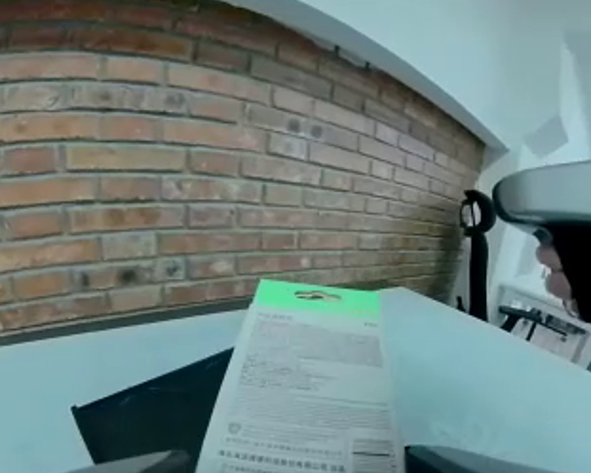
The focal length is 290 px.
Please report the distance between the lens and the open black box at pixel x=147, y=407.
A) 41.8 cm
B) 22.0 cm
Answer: B)
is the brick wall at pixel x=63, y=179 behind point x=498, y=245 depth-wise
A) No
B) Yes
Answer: A)
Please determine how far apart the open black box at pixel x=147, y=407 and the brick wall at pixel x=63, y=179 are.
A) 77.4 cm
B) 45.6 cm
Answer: B)
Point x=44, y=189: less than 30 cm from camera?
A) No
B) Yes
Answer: A)
